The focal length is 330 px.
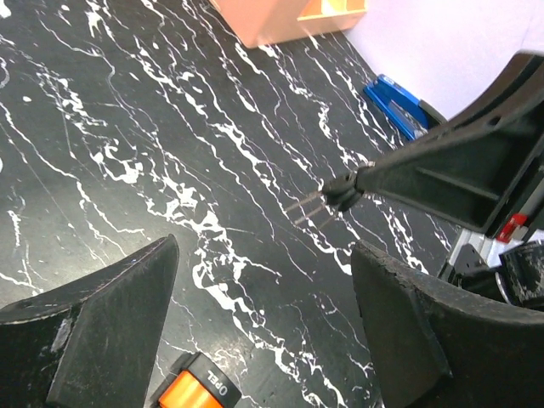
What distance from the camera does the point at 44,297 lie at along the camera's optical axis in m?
0.08

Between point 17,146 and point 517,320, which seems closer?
point 517,320

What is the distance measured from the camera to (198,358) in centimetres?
24.0

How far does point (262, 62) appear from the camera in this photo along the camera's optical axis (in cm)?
46.5

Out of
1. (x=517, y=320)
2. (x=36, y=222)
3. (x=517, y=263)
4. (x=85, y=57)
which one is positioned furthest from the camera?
(x=517, y=263)

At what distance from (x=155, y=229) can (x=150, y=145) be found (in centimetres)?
8.5

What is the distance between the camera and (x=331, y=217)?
405 mm

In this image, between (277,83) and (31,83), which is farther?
(277,83)

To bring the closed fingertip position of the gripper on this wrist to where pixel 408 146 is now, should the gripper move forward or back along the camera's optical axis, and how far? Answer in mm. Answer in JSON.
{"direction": "forward", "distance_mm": 62}

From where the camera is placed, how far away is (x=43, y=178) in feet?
0.84

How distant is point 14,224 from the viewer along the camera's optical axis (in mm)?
233

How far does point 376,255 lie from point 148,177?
0.24m

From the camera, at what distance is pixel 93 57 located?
0.33 meters

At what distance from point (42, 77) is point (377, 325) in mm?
332

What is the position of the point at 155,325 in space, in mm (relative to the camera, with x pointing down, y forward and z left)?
(44, 122, 41)

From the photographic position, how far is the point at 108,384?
0.09 metres

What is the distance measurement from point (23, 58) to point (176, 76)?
14.0 centimetres

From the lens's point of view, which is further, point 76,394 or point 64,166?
point 64,166

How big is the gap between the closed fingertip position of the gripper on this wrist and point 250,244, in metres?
0.18

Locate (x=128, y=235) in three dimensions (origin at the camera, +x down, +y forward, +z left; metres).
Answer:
(0.023, 0.272, 0.112)

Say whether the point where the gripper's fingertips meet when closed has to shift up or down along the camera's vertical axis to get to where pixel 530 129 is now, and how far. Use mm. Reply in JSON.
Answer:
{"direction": "up", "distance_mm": 60}

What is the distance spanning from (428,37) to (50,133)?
2.020 ft

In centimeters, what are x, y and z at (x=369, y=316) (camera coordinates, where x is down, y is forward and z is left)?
(4.0, 12.0, -3.8)

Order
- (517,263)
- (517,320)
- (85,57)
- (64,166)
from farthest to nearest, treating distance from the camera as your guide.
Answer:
1. (517,263)
2. (85,57)
3. (64,166)
4. (517,320)

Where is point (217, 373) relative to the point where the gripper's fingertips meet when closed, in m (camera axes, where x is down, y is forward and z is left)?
(0.101, 0.089, 0.033)

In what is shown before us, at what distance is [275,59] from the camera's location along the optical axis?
0.49 meters

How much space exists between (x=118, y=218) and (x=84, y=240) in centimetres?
3.1
